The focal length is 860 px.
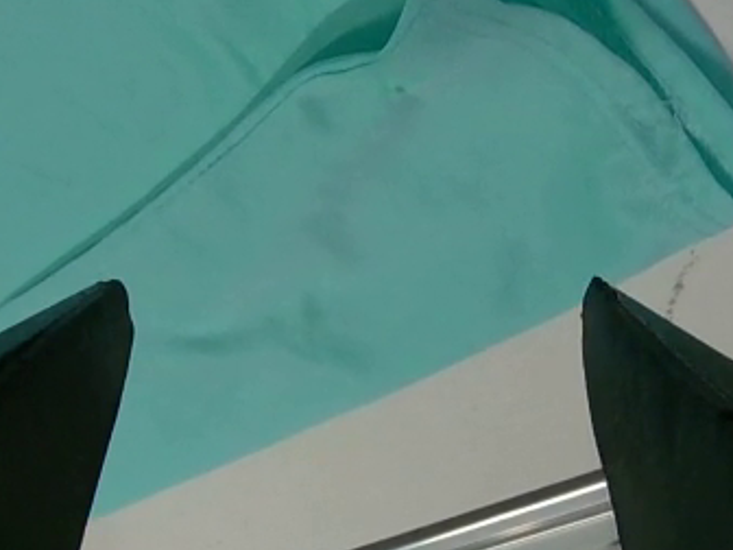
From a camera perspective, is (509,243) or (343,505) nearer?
(509,243)

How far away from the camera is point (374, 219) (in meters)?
0.270

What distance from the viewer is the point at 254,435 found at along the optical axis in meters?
0.359

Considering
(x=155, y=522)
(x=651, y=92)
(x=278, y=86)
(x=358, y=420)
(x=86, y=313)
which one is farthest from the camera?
(x=155, y=522)

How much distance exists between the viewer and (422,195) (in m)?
0.260

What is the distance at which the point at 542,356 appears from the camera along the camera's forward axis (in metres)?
0.300

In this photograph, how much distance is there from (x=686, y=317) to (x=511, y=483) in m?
0.112

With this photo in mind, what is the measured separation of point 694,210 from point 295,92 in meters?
0.118

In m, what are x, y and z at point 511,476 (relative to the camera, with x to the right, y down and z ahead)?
(0.058, 0.080, 0.349)

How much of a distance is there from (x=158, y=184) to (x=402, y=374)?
0.363ft

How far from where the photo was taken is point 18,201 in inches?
11.54

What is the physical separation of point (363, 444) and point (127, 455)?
11.0 cm

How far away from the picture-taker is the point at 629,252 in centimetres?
25.8

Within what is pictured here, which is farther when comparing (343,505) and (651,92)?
(343,505)

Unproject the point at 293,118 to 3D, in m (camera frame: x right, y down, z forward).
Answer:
(-0.021, -0.046, 0.250)

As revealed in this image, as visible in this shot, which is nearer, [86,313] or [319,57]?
[86,313]

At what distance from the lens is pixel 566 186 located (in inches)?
9.70

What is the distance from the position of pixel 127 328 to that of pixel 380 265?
0.137 m

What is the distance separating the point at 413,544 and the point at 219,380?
12.4 cm

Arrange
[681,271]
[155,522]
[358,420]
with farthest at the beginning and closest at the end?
[155,522]
[358,420]
[681,271]

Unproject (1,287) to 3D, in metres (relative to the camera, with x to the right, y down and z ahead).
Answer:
(-0.137, 0.004, 0.325)

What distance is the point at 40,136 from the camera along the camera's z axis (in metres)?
0.271

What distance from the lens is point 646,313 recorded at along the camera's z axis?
127 millimetres
